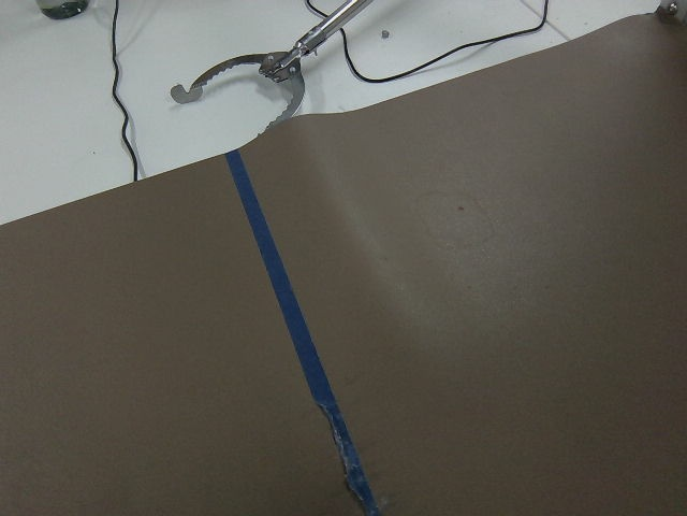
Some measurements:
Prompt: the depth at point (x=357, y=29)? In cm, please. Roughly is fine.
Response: 62cm.

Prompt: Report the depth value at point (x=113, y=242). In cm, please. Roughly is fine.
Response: 32cm.

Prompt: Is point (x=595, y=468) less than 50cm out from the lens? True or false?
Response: True.

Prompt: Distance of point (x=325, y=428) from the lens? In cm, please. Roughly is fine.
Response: 24cm.

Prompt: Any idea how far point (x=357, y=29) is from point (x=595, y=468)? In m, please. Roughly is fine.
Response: 0.56m.

